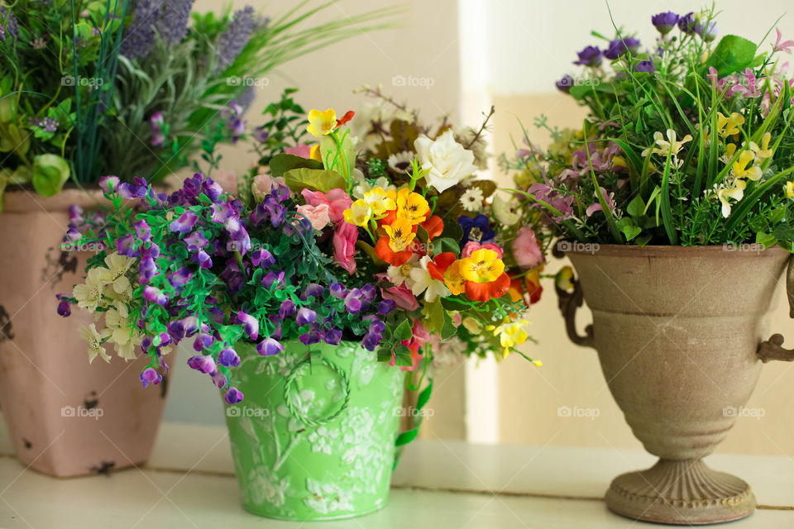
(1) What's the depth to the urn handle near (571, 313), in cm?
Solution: About 91.0 cm.
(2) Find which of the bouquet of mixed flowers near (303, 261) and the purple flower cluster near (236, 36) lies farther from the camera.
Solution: The purple flower cluster.
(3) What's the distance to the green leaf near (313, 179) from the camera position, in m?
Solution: About 0.801 m.
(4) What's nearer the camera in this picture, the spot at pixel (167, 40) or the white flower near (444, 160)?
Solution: The white flower near (444, 160).
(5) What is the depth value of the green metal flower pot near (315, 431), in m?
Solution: About 0.824 m.
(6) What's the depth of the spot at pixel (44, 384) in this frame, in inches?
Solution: About 37.3 in.
